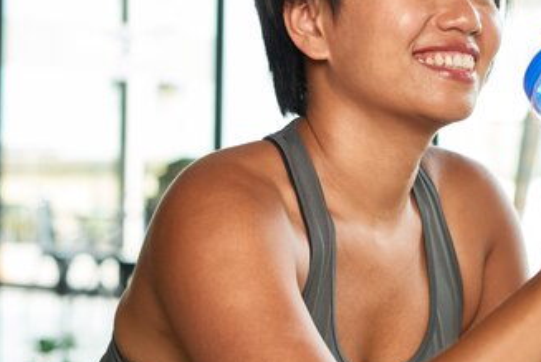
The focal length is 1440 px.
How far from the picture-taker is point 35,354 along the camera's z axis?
17.3 ft

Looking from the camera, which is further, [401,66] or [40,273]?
[40,273]

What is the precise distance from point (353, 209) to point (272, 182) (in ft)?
0.46

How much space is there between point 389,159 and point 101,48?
154 inches

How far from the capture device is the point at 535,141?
22.8ft

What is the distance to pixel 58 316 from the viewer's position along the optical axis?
17.5ft

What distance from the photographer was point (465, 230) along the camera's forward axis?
64.3 inches

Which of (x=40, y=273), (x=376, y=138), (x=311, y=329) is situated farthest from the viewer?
(x=40, y=273)

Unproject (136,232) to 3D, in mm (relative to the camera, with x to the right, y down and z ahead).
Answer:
(-503, 192, 5437)

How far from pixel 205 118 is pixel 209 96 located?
0.09 metres

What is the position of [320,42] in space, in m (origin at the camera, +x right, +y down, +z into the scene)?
(0.05, -0.15, 1.55)

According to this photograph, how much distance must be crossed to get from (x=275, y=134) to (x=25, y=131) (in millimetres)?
3719

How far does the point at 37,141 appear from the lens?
520 centimetres

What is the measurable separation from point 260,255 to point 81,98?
13.3ft

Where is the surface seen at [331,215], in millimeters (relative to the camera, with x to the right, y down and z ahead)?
(65, 37, 1517)

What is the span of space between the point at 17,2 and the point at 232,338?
13.3 ft

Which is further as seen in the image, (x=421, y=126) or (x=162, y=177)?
(x=162, y=177)

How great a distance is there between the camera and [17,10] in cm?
518

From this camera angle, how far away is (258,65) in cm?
563

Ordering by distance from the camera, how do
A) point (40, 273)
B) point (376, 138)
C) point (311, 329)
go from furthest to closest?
point (40, 273), point (376, 138), point (311, 329)

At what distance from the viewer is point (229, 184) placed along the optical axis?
1.39 metres

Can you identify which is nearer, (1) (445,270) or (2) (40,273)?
(1) (445,270)

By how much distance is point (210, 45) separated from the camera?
5671 mm
